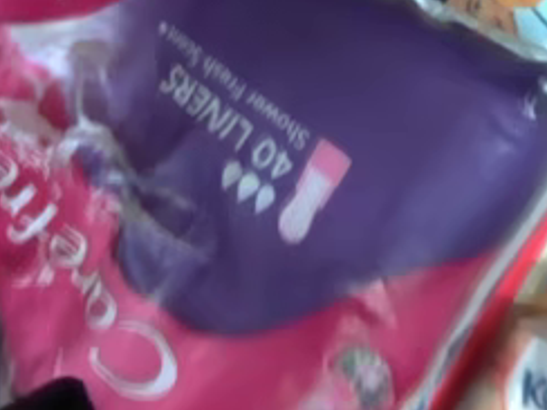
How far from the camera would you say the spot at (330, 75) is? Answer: 11.5 cm
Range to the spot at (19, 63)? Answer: 15.6 cm
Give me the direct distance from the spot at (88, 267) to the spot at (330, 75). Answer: 6.0 cm
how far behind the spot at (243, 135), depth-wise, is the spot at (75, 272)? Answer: 2.4 cm
